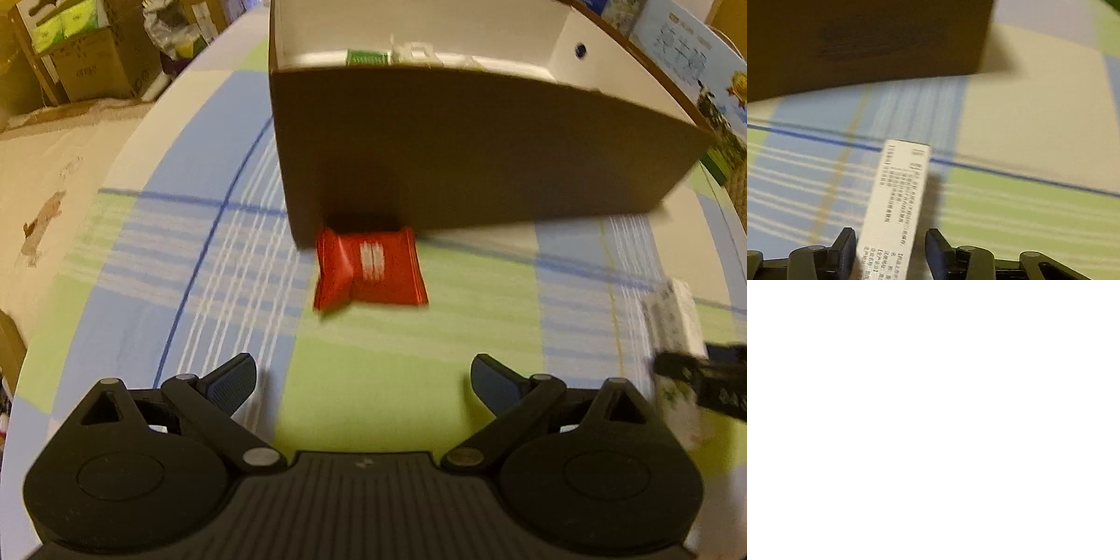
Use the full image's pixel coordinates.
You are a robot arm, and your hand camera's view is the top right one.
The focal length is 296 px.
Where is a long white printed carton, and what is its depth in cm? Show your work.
Position in the image: (895, 227)
Endpoints: (862, 225), (915, 237)
Apparent size = sqrt((915 - 862)**2 + (237 - 225)**2) = 54 px
Physical size ~ 2.3 cm
Distance = focal length * physical size / apparent size = 296 * 2.3 / 54 = 12.6 cm
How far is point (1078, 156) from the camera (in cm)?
19.5
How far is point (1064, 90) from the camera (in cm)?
22.5
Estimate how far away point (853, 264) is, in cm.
11.7
